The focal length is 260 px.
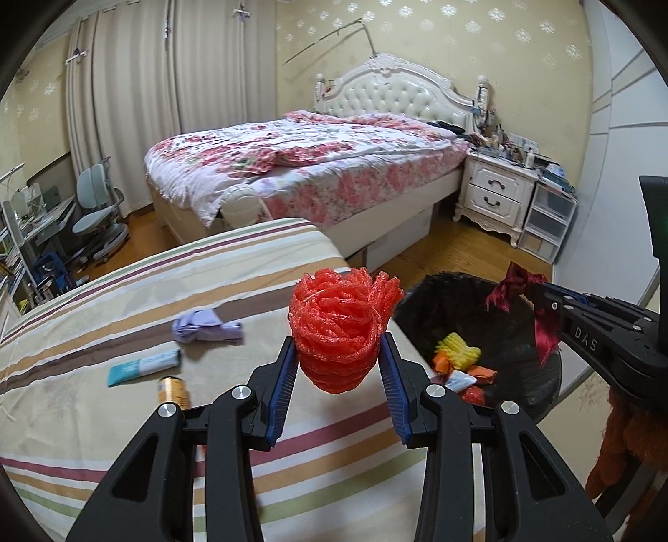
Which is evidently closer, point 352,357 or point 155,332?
point 352,357

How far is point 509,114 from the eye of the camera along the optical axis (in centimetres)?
134.6

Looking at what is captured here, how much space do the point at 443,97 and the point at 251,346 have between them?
2.307 meters

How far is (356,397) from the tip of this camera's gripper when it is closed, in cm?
6.9

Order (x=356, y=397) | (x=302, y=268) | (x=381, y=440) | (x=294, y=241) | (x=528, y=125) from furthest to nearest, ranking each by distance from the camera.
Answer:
1. (x=528, y=125)
2. (x=294, y=241)
3. (x=302, y=268)
4. (x=356, y=397)
5. (x=381, y=440)

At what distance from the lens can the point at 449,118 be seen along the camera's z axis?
5.417ft

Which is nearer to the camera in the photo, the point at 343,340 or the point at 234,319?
the point at 343,340

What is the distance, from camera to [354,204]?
2.841ft

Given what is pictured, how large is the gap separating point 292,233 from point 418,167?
95.6 centimetres

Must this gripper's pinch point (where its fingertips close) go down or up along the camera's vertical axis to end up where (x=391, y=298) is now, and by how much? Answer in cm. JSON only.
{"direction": "up", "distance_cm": 2.6}

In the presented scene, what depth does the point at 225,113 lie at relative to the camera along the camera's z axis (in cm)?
222.1

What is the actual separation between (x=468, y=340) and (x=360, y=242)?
672 millimetres

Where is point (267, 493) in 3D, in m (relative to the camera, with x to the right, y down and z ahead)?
(-0.044, 0.134, 0.115)

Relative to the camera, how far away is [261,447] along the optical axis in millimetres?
63

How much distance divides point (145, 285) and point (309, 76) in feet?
10.718

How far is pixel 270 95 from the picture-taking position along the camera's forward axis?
2.506m

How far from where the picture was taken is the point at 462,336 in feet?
1.379

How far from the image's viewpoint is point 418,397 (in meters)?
0.075

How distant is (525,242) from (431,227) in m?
0.729

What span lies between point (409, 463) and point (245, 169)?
27.56 inches

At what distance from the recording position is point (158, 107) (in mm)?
1624

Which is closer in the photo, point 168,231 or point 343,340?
point 343,340

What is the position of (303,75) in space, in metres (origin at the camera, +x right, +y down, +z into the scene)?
(-0.419, -2.557, 2.406)

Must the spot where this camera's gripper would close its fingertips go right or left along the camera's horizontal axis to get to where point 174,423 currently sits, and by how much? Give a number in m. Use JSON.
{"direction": "left", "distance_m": 0.047}

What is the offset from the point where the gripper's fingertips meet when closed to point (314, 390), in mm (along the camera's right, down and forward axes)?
(-17, 47, 48)

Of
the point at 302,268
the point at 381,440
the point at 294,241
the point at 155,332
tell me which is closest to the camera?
the point at 381,440

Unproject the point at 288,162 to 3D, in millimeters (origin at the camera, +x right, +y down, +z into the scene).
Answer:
(-140, -338, 667)
